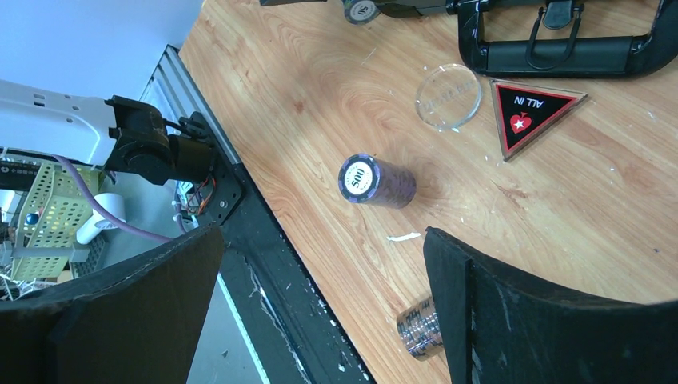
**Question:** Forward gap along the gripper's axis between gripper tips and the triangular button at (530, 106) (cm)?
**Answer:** 13.5

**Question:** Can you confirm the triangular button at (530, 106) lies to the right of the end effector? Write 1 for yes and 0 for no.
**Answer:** 1

